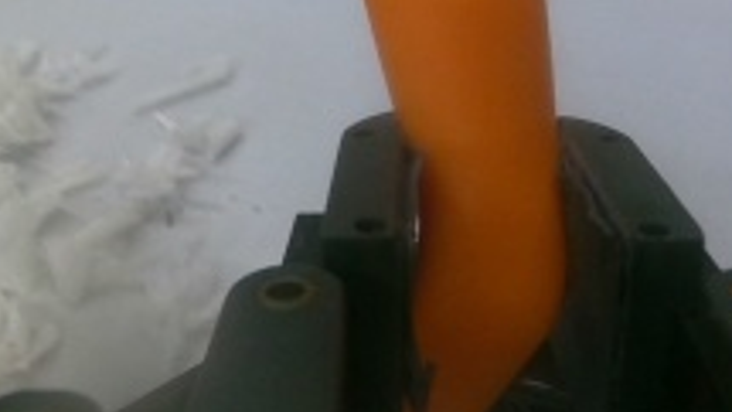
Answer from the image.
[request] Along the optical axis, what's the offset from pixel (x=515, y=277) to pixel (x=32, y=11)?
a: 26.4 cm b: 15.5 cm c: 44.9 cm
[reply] a
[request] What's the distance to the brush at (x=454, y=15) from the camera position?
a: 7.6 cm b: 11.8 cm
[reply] a
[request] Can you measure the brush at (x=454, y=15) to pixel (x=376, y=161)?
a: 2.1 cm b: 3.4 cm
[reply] a
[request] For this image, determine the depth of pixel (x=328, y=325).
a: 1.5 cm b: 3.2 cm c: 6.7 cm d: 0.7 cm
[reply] c
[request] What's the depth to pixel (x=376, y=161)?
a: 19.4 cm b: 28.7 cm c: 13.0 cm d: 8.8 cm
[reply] d
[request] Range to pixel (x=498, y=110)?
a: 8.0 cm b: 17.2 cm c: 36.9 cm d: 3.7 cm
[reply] a
